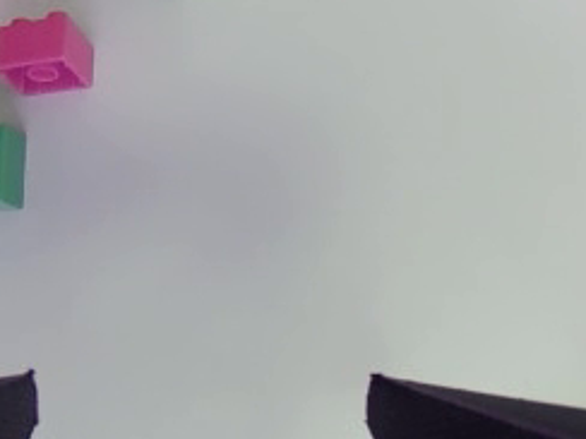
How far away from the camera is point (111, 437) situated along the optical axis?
7.44 inches

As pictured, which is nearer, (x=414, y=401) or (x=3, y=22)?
(x=414, y=401)

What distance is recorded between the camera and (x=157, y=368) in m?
0.193

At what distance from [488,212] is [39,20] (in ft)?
0.607

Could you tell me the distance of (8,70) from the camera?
0.184m

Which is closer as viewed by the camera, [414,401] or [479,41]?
[414,401]

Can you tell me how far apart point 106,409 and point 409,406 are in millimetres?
138

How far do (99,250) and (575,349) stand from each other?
193 mm

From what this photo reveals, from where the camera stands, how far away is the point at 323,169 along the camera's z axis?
20.5cm

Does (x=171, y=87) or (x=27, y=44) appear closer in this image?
(x=27, y=44)

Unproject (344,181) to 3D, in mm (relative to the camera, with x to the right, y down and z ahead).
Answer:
(19, -14, 204)

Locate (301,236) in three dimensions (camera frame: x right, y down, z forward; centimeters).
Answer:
(0.3, 0.6, 20.1)

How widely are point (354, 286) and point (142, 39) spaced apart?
0.130 metres

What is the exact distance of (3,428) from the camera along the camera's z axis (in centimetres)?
8.5

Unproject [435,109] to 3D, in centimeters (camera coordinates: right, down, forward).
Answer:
(5.7, -4.3, 20.9)

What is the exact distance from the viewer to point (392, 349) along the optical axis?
0.196m

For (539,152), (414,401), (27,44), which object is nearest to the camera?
(414,401)

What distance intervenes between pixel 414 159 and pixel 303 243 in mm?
53

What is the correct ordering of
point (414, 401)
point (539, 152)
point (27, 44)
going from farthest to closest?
1. point (539, 152)
2. point (27, 44)
3. point (414, 401)

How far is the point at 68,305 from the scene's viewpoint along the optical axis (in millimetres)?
196

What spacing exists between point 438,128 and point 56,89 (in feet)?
0.507

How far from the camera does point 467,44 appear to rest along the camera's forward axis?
213 millimetres

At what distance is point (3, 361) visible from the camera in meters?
0.192
